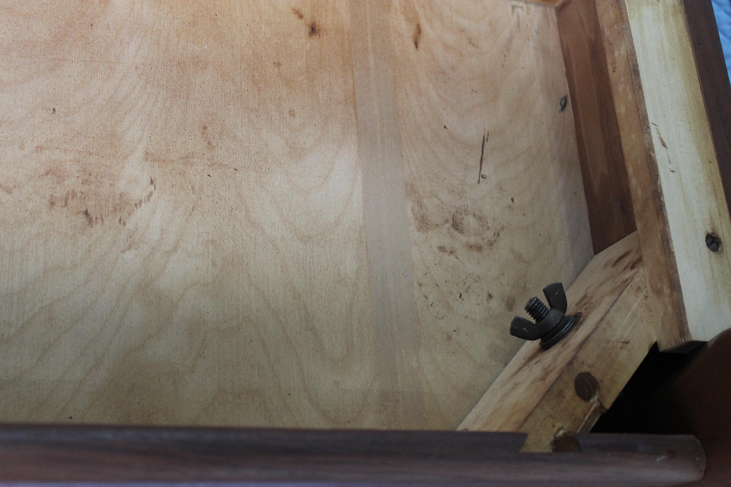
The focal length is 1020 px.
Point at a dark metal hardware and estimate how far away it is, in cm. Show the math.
Location: (546, 318)
Endpoints: (523, 339), (566, 300)
Size in the image = sqrt((566 - 523)^2 + (339 - 300)^2) = 58 px
Actual size ≈ 3.1 cm
Distance = focal length * actual size / size in the image = 1020 * 3.1 / 58 = 54.5 cm
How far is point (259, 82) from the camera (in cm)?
60.6
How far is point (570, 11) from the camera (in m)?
0.675
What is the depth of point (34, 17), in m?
0.583
